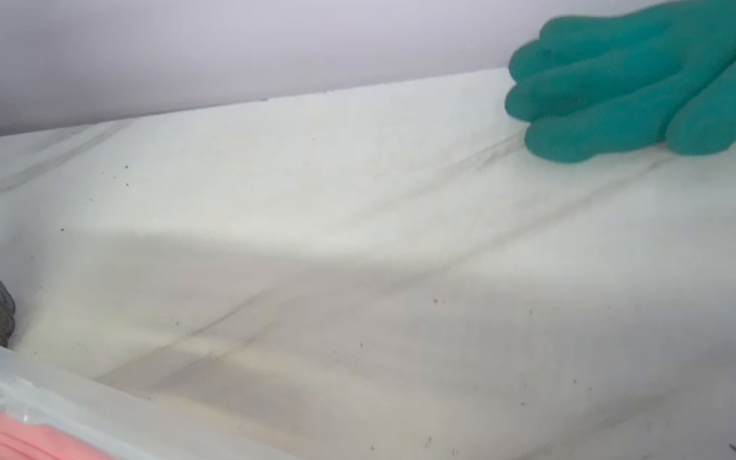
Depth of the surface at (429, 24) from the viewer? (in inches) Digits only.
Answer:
13.5
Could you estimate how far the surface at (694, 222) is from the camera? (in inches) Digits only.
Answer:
9.4
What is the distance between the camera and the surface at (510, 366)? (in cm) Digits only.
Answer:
21.8
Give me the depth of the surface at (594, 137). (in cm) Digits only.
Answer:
26.3
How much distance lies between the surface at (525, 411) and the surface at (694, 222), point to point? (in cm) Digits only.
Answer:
11.1
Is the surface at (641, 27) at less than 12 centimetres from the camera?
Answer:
No.
